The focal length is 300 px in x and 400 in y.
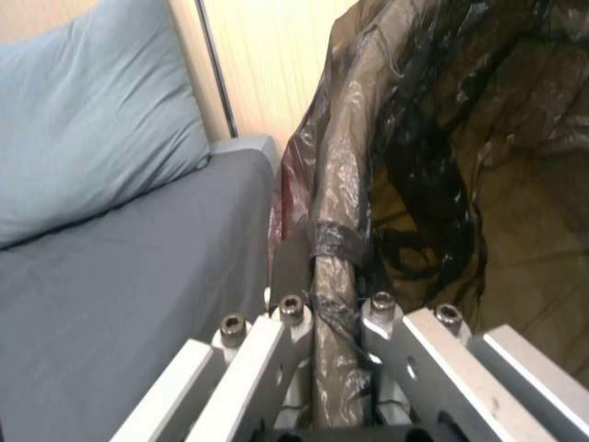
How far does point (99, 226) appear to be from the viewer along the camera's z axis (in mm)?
733

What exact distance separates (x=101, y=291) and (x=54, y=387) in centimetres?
15.3

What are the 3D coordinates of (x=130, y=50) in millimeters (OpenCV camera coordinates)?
(-417, -342, 770)

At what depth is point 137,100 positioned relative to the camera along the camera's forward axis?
0.77m

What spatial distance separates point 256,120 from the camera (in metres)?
0.95

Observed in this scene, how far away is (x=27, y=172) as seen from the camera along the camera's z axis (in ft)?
2.45

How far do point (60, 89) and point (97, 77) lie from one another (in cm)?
9.6

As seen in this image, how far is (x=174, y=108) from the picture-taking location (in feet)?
2.61

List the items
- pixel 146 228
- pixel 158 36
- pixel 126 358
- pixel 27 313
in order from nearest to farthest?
pixel 126 358, pixel 27 313, pixel 146 228, pixel 158 36

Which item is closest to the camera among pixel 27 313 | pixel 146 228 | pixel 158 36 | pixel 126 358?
pixel 126 358

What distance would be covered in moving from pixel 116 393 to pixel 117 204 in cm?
50.6

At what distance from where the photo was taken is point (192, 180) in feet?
2.58

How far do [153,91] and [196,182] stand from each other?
21.4 centimetres

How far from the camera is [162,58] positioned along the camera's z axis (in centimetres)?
80.0

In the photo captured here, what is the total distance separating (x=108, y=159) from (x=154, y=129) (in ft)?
0.41

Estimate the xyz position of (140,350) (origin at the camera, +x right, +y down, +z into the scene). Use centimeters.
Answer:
(-20.9, 12.6, 41.5)

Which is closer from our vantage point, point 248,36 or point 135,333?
point 135,333

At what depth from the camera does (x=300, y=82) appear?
2.839 feet

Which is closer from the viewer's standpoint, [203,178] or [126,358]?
[126,358]

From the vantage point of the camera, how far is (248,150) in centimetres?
83.7

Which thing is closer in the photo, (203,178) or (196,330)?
(196,330)

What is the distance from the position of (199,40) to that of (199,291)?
605 millimetres

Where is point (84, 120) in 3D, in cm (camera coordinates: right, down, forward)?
(-52.1, -20.2, 75.3)
